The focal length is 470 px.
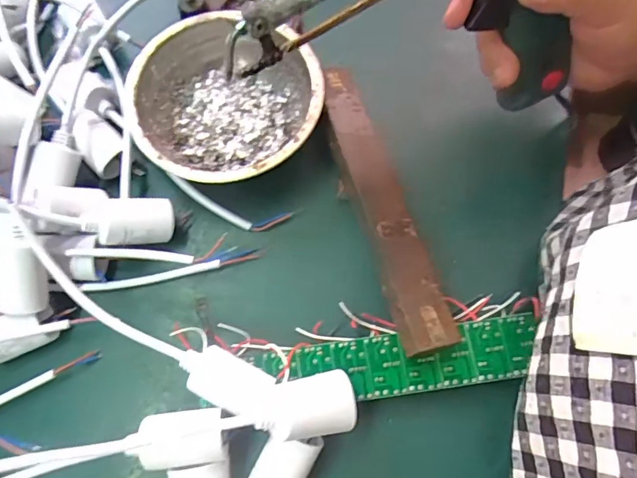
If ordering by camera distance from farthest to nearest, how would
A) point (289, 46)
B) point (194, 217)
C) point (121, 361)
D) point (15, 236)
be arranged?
point (194, 217) > point (121, 361) > point (15, 236) > point (289, 46)

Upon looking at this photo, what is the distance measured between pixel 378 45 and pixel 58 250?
0.271m

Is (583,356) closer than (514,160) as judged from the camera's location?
Yes

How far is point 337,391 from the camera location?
0.815ft

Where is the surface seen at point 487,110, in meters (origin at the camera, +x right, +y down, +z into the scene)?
(0.127, -0.097, 0.365)

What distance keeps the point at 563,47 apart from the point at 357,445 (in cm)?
25.8

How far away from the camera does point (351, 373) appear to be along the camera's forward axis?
0.275m

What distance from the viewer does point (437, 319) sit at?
26.8 cm

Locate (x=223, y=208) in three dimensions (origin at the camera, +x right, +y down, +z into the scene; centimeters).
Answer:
(-6.6, -2.0, 31.7)

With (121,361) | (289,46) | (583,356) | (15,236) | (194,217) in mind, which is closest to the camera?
(583,356)

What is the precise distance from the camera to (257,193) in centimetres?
32.8

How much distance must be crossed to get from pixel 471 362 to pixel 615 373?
0.290 feet

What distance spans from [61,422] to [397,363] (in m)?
0.210

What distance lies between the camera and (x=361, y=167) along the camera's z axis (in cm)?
31.8

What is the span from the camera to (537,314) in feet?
0.943

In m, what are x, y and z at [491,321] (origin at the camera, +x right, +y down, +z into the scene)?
(0.104, 0.050, 0.285)

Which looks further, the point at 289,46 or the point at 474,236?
the point at 474,236

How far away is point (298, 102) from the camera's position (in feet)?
1.114

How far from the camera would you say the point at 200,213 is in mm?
324

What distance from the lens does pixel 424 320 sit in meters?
0.266

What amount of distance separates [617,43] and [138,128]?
0.277 meters

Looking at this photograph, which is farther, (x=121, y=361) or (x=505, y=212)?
(x=505, y=212)

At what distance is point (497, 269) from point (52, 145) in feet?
0.995
